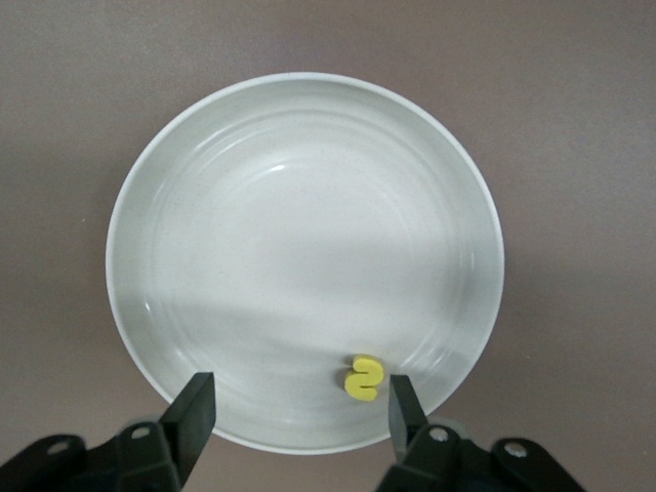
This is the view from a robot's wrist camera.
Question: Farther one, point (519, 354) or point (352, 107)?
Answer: Point (519, 354).

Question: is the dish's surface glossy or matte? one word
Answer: glossy

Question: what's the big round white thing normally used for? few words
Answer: serving or eating food

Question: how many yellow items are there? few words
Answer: just one

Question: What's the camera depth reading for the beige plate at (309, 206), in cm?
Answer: ~21.0 centimeters.

